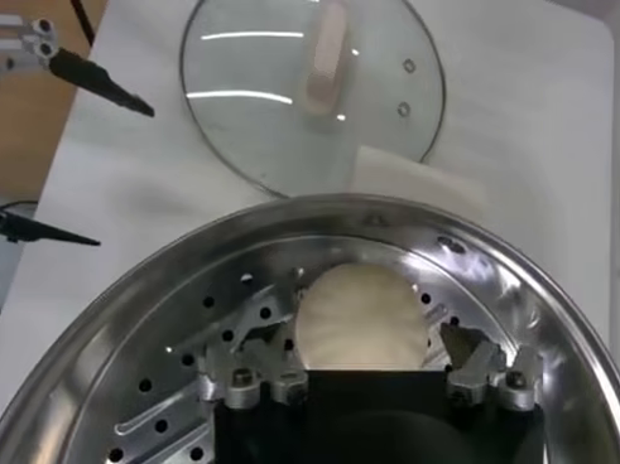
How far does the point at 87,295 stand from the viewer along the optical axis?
375mm

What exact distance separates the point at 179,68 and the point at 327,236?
0.878 ft

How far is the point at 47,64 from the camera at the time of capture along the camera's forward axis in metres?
0.257

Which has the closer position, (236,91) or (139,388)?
(139,388)

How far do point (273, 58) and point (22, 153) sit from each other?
95.6cm

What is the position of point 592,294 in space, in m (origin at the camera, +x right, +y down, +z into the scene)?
(0.320, 0.071, 0.439)

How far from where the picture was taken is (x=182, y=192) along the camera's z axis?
403 mm

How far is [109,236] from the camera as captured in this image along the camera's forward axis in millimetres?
387

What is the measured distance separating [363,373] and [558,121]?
1.524 ft

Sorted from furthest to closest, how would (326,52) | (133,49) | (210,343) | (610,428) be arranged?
(133,49), (326,52), (210,343), (610,428)

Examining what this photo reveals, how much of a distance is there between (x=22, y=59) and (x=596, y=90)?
0.587 metres

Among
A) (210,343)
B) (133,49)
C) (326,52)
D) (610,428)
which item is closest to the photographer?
(610,428)

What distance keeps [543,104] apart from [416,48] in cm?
17.2

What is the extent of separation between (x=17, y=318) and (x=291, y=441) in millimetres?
339

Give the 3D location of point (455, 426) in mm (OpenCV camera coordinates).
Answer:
(47, 63, 130)

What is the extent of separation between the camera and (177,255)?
9.95 inches

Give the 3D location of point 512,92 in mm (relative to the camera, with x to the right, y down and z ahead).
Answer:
(241, -167, 473)

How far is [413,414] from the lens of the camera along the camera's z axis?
0.133m

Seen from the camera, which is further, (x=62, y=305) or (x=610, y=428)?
(x=62, y=305)

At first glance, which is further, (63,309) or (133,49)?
(133,49)

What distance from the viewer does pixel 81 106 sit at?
16.01 inches

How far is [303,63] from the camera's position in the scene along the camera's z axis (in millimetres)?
441

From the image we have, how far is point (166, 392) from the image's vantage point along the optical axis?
0.237m
